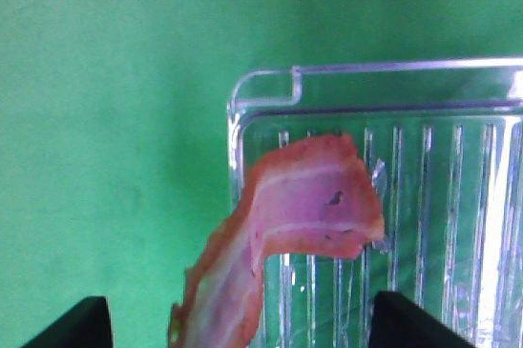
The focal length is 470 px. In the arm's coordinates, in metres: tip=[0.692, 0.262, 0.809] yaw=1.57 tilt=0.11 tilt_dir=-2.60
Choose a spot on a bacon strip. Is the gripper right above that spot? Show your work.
Bacon strip: at (264, 244)
Spot straight below the gripper: (239, 311)
Offset right in the image ≈ 0.007 m
Offset up in the image ≈ -0.002 m
Image right, in the arm's axes = (cos(yaw), sin(yaw)) = (cos(1.57), sin(1.57)) = (0.001, 1.000)
Image up, in the arm's axes = (-sin(yaw), cos(yaw)) = (-1.000, 0.001)
Move = offset right * image right + offset up * image up = 0.007 * (0.001, 1.000) + (-0.002) * (-1.000, 0.001) = (0.002, 0.007) m
New position = tip + move = (0.692, 0.262) + (0.002, 0.007) = (0.694, 0.269) m
Distance to move = sqrt(0.002^2 + 0.007^2) = 0.007 m
Lined up (within 0.02 m)? 0.007 < 0.02, so yes
